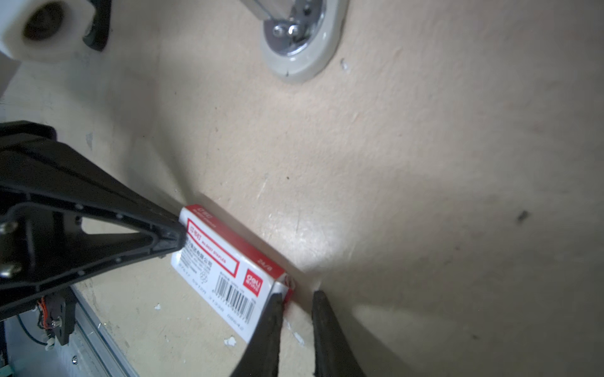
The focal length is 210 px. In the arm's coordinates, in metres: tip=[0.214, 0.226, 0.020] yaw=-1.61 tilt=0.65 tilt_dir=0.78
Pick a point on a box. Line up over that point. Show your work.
Box: pixel (231, 274)
Where the gripper would land: (304, 297)
Error right in the picture ≈ -0.036 m
Error up in the picture ≈ 0.008 m
Picture right, in the arm's axes = (cos(yaw), sin(yaw)) = (cos(-1.61), sin(-1.61)) = (-0.039, -0.999)
Picture up, in the arm's axes = (-sin(yaw), cos(yaw)) = (0.999, -0.039)
Move = error right * picture right + error up * picture up = -0.036 * (-0.039, -0.999) + 0.008 * (0.999, -0.039) = (0.009, 0.036) m
New position = tip + move = (0.214, 0.226) + (0.009, 0.036) = (0.223, 0.262) m
Length of the move = sqrt(0.009^2 + 0.036^2) = 0.037 m
Lined up before the move (within 0.02 m)? 0.037 >= 0.02, so no
